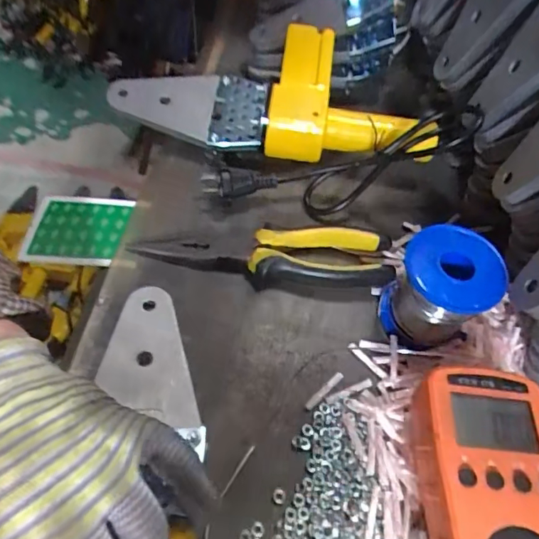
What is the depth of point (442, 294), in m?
0.29
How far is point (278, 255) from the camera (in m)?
0.34
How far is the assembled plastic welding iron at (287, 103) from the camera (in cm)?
41.9
